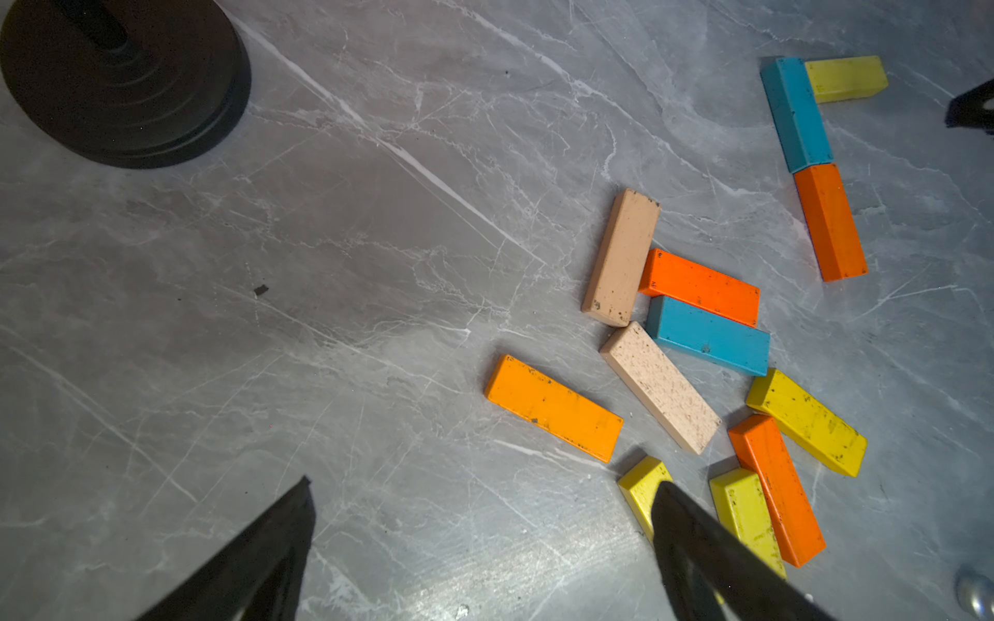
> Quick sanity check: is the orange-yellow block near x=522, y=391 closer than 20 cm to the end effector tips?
Yes
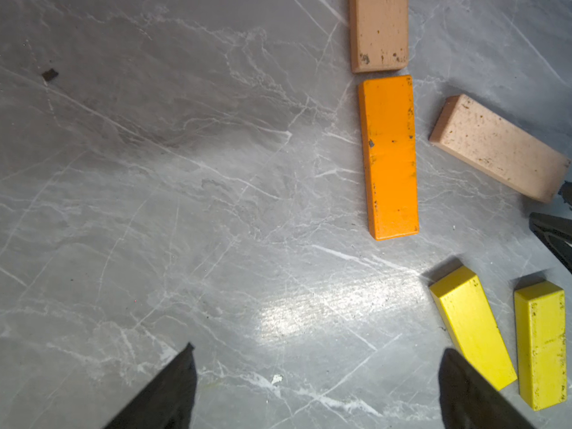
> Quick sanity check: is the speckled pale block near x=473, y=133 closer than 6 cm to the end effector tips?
No
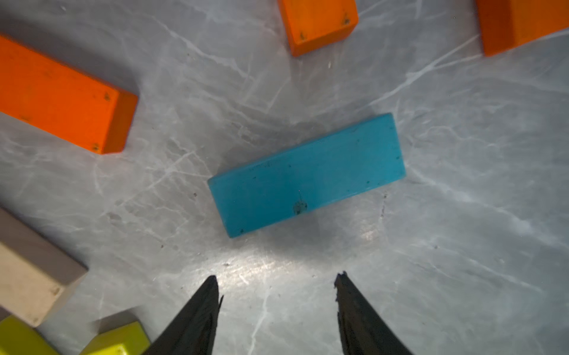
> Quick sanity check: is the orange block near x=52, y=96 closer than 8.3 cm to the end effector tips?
No
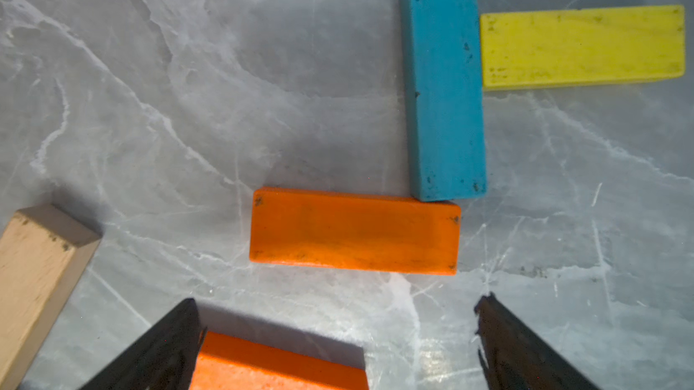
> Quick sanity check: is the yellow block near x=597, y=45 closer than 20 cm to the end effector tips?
Yes
